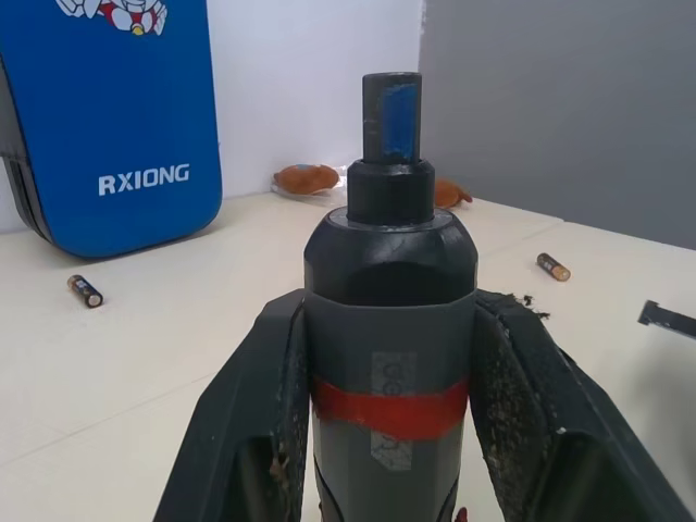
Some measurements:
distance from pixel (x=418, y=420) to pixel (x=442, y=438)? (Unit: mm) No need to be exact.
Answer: 8 millimeters
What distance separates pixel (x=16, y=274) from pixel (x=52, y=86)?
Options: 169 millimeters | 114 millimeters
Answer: 169 millimeters
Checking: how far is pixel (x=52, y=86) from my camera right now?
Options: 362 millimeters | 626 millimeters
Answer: 362 millimeters
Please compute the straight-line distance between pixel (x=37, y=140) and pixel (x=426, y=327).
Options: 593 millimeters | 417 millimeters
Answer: 417 millimeters
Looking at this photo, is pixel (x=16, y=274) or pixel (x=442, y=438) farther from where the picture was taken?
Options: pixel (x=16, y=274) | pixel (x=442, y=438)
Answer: pixel (x=16, y=274)
